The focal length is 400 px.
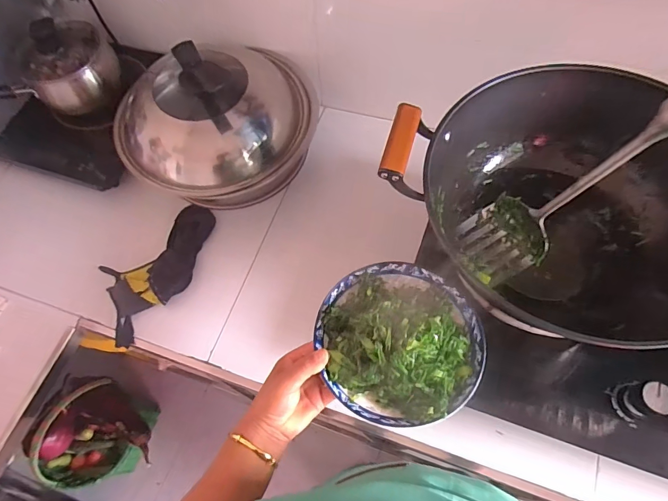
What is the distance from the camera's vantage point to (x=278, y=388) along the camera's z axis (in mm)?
399

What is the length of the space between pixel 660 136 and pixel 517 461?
1.008 meters

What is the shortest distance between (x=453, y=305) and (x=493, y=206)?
0.115 m

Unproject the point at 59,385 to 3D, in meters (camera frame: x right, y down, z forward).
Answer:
(-0.791, 0.390, 1.100)

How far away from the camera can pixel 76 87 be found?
79.0 centimetres

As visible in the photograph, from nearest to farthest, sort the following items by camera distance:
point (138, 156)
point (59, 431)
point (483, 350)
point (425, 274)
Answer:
point (483, 350), point (425, 274), point (138, 156), point (59, 431)

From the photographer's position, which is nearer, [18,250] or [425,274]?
[425,274]

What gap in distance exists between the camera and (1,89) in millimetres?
808

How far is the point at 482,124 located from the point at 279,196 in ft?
1.243

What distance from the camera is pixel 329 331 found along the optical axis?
0.440 metres

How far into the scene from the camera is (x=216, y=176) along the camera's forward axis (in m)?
0.729

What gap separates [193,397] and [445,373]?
3.575ft

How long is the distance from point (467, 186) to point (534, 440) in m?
0.823

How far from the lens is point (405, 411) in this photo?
39.9 centimetres

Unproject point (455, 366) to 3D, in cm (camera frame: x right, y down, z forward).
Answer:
(12.8, 12.4, 41.4)

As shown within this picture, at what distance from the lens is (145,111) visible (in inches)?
27.83

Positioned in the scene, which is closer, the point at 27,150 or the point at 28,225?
the point at 27,150

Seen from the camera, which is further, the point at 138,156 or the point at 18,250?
the point at 18,250

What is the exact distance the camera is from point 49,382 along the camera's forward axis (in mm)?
654

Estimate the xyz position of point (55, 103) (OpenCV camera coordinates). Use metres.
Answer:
(-0.525, -0.273, 0.771)

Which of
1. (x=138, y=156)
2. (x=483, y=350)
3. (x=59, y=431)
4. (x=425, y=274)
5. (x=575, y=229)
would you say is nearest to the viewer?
(x=483, y=350)

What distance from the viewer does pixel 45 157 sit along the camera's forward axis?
0.877m

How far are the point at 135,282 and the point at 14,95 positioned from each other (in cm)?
50.1
